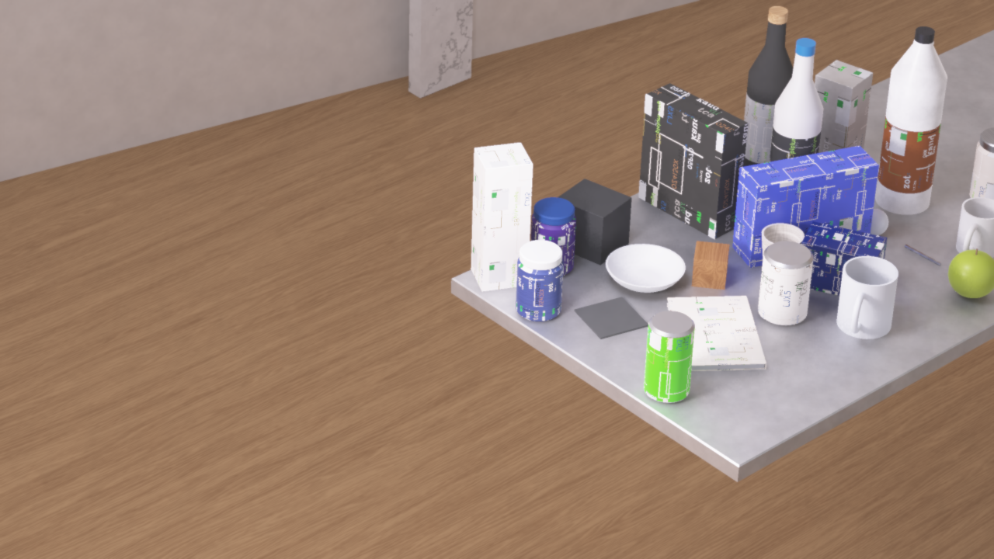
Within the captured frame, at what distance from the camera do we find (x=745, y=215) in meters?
4.004

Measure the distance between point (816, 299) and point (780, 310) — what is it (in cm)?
10.6

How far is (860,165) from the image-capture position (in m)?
4.003

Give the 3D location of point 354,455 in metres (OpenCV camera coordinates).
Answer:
(-0.279, 0.345, 5.069)

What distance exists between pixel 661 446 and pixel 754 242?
1190 millimetres

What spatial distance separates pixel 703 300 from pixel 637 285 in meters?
0.109

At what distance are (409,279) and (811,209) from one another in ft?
5.679

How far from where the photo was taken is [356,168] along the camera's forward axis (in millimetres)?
5979

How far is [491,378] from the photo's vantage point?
17.380 feet

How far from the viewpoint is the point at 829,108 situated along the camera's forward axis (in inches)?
164.21

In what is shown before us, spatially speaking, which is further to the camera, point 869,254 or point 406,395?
point 406,395

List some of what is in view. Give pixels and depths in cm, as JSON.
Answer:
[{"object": "block", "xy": [710, 265], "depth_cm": 394.9}, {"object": "mug", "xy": [867, 297], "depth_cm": 382.9}]

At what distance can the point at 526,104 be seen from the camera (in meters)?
6.250

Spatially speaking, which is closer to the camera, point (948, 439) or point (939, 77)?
point (939, 77)

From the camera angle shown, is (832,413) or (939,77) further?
(939,77)

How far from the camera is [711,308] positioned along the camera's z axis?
12.818ft

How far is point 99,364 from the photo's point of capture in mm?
5300

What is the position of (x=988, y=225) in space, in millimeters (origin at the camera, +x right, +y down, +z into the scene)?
(766, -84, 4026)
